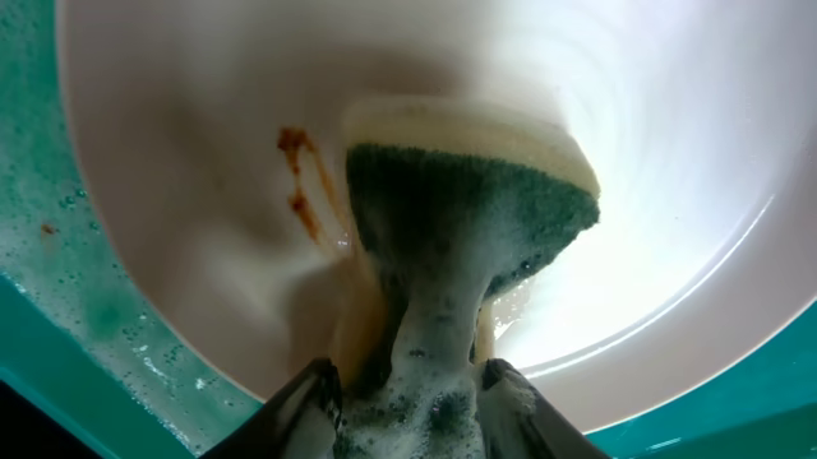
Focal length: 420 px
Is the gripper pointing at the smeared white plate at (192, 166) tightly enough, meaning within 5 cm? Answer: Nope.
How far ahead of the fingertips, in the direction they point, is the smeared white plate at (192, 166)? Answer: 2.9 cm.
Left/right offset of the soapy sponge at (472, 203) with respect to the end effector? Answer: Right by 1.3 cm.
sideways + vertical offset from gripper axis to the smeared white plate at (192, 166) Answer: Left by 5.4 cm and up by 4.1 cm.
